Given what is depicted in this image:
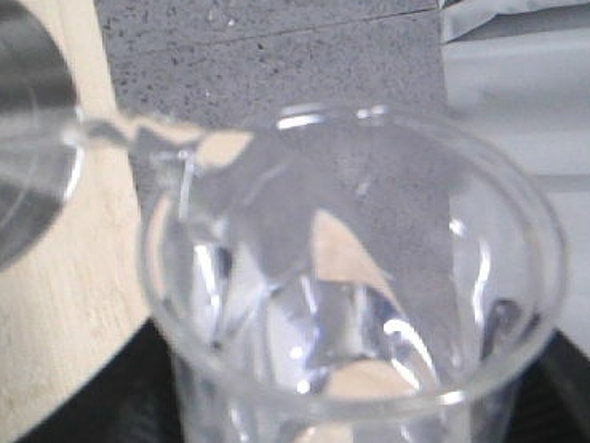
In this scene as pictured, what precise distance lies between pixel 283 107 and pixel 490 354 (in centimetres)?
32.9

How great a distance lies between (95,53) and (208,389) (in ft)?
0.77

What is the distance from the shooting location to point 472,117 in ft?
1.97

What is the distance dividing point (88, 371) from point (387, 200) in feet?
0.67

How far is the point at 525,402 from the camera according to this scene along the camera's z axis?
0.10m

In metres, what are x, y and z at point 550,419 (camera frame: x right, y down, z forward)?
(0.029, 0.022, 0.090)

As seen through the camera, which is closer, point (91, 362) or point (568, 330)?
point (91, 362)

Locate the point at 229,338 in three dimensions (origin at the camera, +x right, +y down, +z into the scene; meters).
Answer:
(-0.009, 0.015, 0.108)

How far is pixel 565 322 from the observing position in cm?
58.4

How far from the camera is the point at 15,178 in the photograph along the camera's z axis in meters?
0.13

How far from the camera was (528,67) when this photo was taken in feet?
1.77

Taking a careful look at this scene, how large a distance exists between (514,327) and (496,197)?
0.20 metres

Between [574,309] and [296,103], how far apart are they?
0.927 feet

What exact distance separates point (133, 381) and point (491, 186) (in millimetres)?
214

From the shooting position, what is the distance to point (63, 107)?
0.422 ft

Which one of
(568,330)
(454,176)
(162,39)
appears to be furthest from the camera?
(568,330)

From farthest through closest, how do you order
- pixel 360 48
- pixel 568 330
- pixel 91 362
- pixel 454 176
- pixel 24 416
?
pixel 568 330 > pixel 360 48 > pixel 91 362 > pixel 24 416 > pixel 454 176

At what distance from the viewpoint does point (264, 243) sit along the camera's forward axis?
0.12 meters

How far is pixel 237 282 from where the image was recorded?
116mm

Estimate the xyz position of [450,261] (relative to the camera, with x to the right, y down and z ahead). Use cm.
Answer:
(2.8, 0.7, 14.2)

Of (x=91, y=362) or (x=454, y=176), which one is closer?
(x=454, y=176)

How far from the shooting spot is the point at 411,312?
11.8 centimetres

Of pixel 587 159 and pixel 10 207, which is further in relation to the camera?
pixel 587 159
